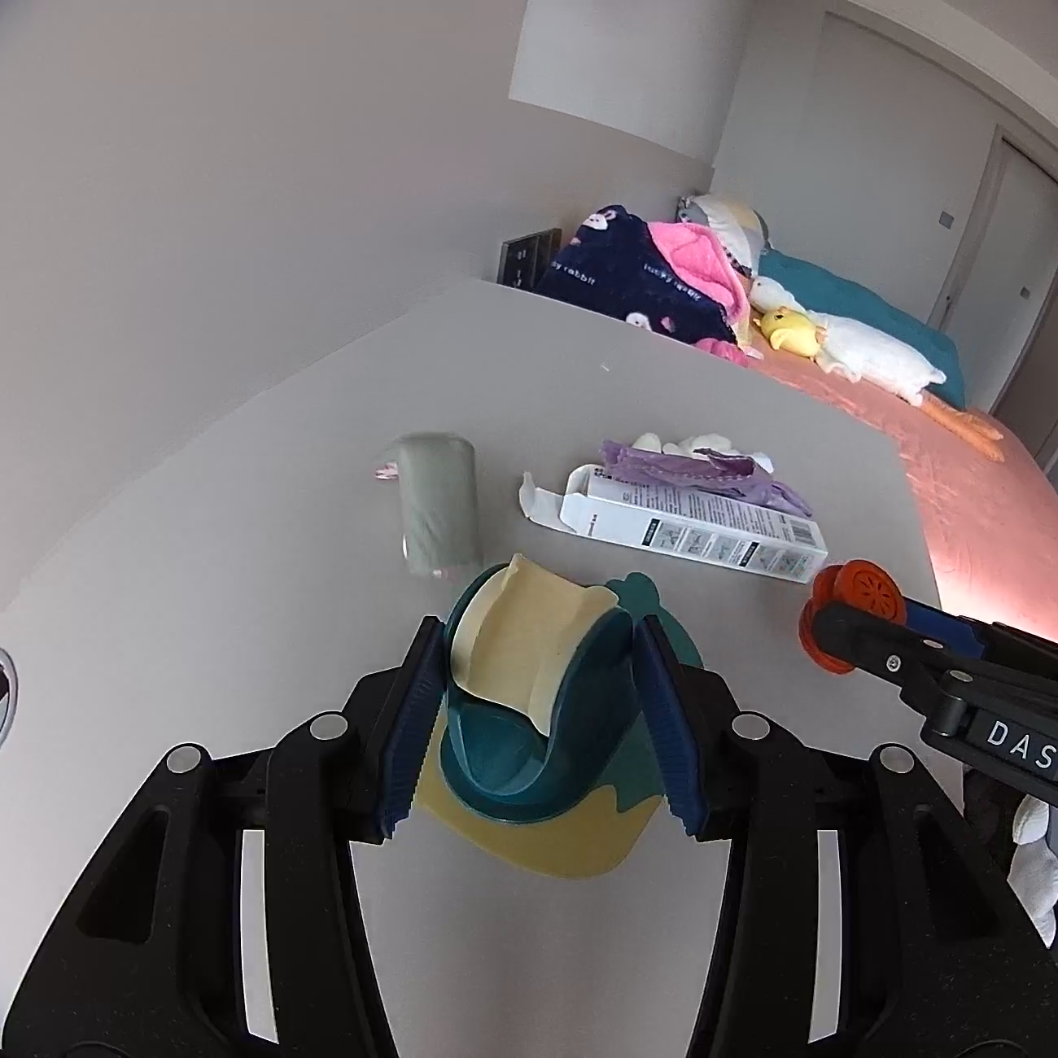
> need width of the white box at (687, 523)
approx. 34 millimeters
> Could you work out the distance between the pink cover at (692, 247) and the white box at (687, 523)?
approx. 509 millimeters
